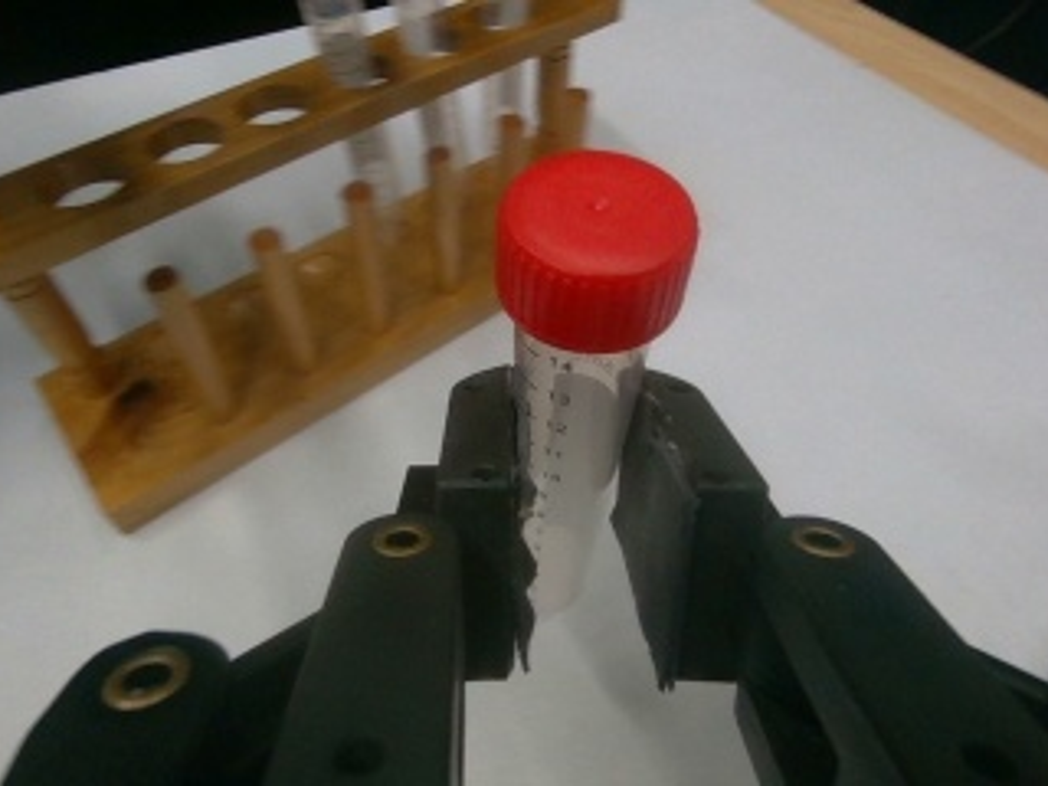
### If I flick the wooden test-tube rack at (175, 401) sideways toward whichever left-or-right border of the image is closest, does it go left or right?
Left

### A puck slides from the wooden test-tube rack at (175, 401) horizontally toward the right border of the image. Will it go over the image's central vertical line?
Yes

